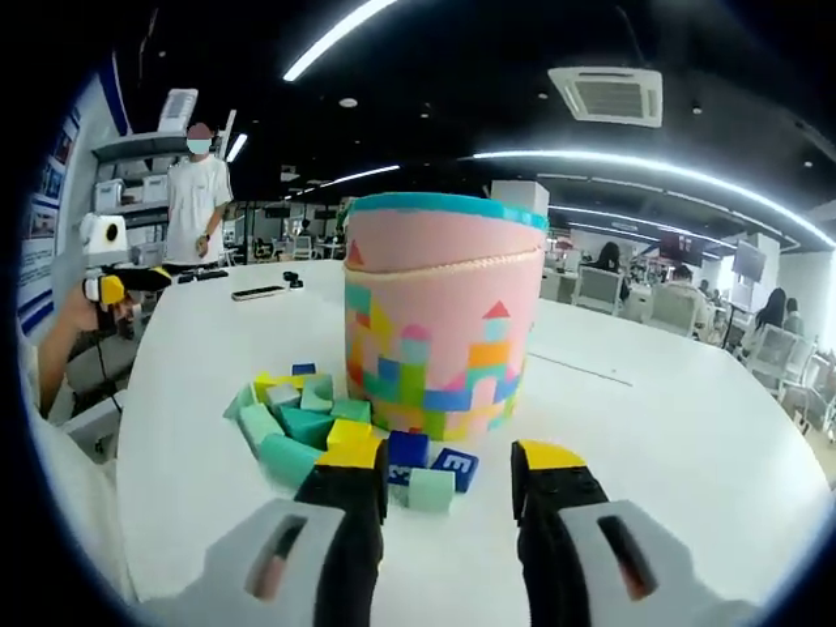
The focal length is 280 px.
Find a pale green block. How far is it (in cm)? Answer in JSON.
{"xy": [431, 486], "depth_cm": 14.6}
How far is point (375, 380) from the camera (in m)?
0.22
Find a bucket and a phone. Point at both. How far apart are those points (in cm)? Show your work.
Bucket: at (442, 267), depth ≈ 18.3 cm
Phone: at (259, 293), depth ≈ 65.3 cm
Gap in the image plane ≈ 51.4 cm
Depth gap = 65.3 − 18.3 = 47.0 cm
Total distance = √(gap in the image plane² + depth gap²) = √(51.4² + 47.0²) = 69.6 cm
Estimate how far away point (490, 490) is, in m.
0.17
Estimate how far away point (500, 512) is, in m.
0.15
